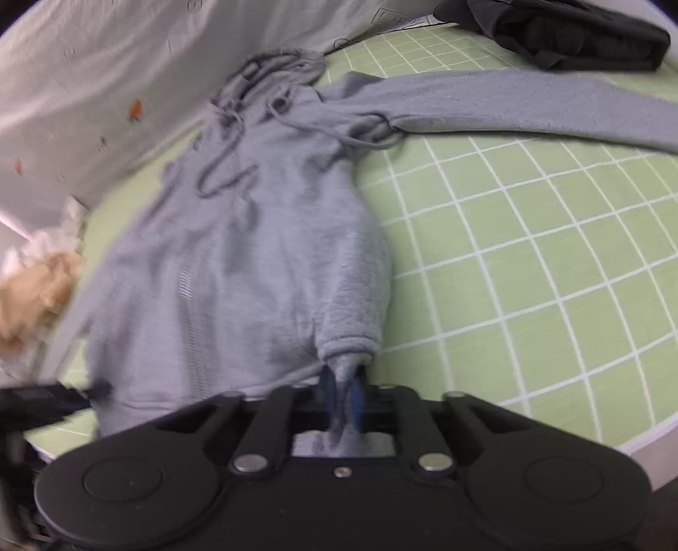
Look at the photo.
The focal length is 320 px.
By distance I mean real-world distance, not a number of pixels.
Calculate the distance from point (386,26) to point (227,63).
31.2 cm
Calculate the distance from point (188,192) to point (432,139).
30.4 cm
Calculate the distance from point (548,357) to point (441,418).
10.6 cm
